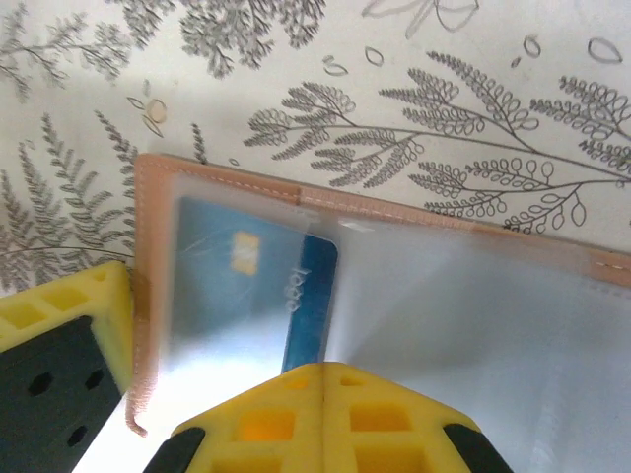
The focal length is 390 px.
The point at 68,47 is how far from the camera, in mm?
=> 135 mm
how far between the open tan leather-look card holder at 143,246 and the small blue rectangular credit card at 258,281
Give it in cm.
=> 4.8 cm
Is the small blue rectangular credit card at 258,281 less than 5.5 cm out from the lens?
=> no
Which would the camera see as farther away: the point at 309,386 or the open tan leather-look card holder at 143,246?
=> the open tan leather-look card holder at 143,246
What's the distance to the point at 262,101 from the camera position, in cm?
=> 10.8 cm
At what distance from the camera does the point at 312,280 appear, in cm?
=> 11.0 cm
